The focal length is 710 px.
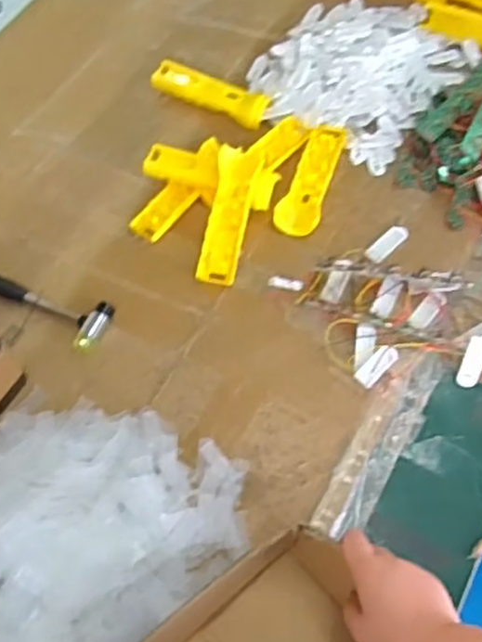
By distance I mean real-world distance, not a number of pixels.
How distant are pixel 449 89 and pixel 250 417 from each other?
509 mm

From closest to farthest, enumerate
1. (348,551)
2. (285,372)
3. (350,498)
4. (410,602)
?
(410,602) < (348,551) < (350,498) < (285,372)

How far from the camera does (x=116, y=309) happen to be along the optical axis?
0.818m

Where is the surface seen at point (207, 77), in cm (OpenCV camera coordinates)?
(-4.5, -32.7, 95.9)

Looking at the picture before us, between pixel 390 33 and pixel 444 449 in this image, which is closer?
pixel 444 449

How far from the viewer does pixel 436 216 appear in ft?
2.784

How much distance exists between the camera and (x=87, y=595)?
63.4 cm

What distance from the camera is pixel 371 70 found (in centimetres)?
93.6

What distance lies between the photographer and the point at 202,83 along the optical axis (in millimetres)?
961

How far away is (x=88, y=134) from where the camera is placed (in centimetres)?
97.3

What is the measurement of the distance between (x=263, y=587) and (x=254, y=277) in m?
0.346

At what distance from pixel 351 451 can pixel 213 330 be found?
0.675ft

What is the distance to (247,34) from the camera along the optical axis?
3.421ft

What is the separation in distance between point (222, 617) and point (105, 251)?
0.449 metres

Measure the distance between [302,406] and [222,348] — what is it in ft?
0.368

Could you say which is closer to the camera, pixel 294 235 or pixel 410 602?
pixel 410 602

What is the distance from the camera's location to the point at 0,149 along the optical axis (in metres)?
0.969

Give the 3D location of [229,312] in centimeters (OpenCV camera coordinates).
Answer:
(-1.3, -1.0, 81.1)

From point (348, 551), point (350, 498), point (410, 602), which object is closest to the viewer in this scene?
point (410, 602)

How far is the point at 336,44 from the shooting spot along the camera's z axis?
960 millimetres

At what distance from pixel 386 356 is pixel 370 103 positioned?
1.186ft

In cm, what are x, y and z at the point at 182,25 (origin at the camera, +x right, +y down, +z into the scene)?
(-8.6, -43.7, 105.7)

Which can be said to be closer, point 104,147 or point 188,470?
point 188,470
